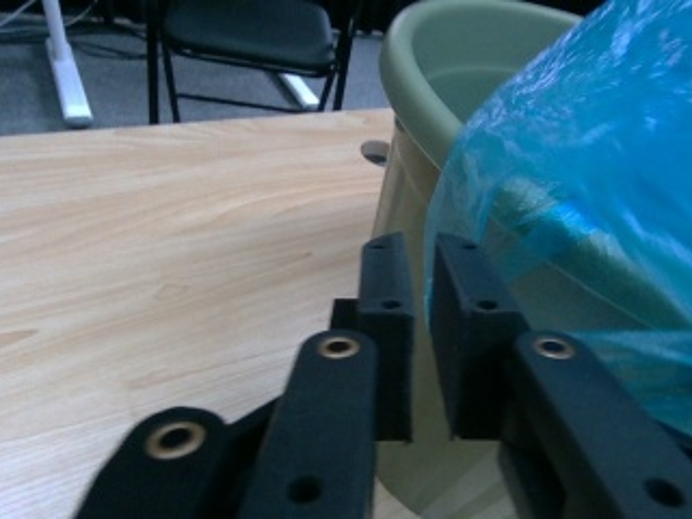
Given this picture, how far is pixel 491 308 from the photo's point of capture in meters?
0.079

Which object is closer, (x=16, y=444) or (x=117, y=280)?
(x=16, y=444)

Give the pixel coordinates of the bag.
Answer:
(671, 163)

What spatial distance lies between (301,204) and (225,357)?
159 millimetres

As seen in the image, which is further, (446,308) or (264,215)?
(264,215)

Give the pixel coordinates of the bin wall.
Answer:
(424, 65)

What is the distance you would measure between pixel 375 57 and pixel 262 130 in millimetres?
1954

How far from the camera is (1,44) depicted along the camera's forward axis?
1.609 meters

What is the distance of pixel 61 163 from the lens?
37.1 centimetres

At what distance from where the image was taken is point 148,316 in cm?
29.1

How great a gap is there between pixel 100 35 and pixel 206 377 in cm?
195.3

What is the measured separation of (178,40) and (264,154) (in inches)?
27.48

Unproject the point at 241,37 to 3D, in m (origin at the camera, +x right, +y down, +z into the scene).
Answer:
(-0.221, -0.471, 1.010)

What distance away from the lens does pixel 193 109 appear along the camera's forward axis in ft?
5.113

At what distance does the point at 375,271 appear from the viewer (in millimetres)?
94

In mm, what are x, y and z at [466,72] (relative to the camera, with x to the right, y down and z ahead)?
(66, -103, 254)

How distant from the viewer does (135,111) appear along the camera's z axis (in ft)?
4.925

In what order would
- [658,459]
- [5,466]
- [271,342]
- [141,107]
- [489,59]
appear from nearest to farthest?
[658,459] → [5,466] → [489,59] → [271,342] → [141,107]

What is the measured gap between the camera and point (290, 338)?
0.300 meters
